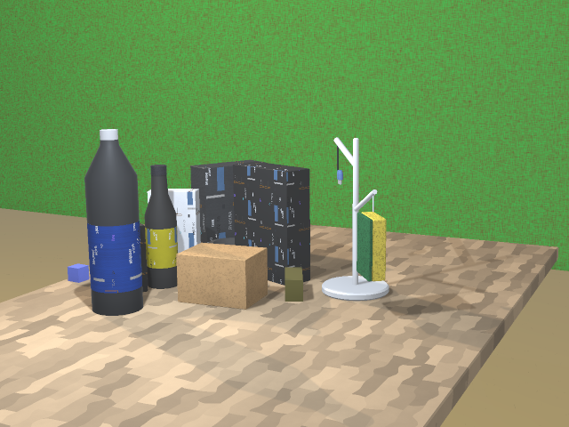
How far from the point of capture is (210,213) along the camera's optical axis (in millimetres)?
1728

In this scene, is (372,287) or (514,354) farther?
(514,354)

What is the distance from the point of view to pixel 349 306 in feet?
4.623

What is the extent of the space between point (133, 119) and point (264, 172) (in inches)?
163.12

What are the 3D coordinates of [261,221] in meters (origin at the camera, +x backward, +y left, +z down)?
(-1.568, 0.044, 0.016)

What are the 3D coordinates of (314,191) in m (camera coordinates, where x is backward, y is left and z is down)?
(-4.943, -0.182, -0.133)

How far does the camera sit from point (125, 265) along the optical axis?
1364 millimetres

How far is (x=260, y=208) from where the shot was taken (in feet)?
5.132

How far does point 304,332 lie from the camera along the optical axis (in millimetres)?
1279

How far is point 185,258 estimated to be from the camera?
1.424 m

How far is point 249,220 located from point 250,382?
1.818ft

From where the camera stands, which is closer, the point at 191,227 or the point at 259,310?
the point at 259,310

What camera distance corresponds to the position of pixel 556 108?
417.2 cm

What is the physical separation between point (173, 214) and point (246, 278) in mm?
222

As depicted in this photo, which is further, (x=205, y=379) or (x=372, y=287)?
(x=372, y=287)

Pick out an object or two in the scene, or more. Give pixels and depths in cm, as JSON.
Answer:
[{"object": "block", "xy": [78, 273], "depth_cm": 157.6}]

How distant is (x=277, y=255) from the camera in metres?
1.545

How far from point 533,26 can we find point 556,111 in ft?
1.491
